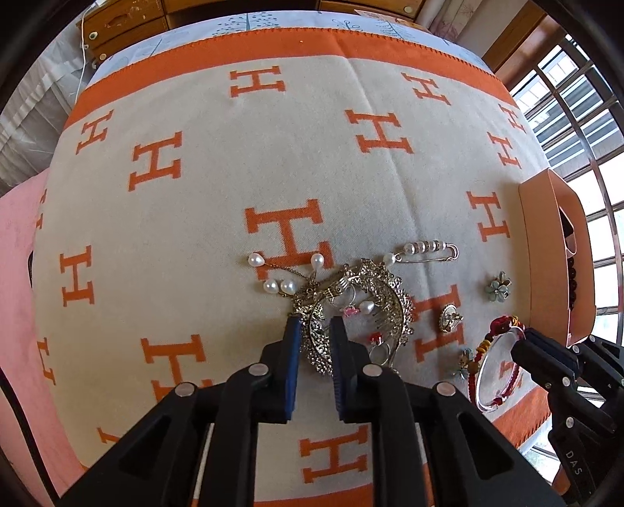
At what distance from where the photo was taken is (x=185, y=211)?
0.444ft

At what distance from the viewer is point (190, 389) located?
0.07 metres

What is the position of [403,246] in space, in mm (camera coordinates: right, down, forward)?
(60, -12, 148)

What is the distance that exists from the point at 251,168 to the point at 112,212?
0.11m

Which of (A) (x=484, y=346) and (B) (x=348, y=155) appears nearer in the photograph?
(A) (x=484, y=346)

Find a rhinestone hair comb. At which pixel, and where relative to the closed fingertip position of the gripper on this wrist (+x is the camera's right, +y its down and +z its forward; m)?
(370, 308), offset (0.036, -0.009, 0.007)

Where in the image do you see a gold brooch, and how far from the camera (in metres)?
(450,318), 0.140 metres

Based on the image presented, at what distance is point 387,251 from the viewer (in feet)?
0.48

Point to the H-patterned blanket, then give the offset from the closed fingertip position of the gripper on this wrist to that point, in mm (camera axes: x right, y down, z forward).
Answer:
(233, 195), offset (-48, -78, 10)

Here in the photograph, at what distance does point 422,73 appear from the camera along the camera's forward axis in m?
0.18

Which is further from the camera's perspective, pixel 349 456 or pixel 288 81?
pixel 288 81

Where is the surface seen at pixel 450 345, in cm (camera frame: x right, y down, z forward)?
(9.8, 5.7, 14.1)

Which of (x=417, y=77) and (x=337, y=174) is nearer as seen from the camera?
(x=337, y=174)

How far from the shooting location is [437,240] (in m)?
0.15

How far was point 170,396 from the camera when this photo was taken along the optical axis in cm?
6.0

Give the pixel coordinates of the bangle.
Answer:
(495, 371)

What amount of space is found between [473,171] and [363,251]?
139mm

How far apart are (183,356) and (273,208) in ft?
0.35

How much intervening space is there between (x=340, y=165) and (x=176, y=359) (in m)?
0.16

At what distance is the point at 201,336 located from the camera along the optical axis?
4.96 inches

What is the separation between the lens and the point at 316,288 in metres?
0.14
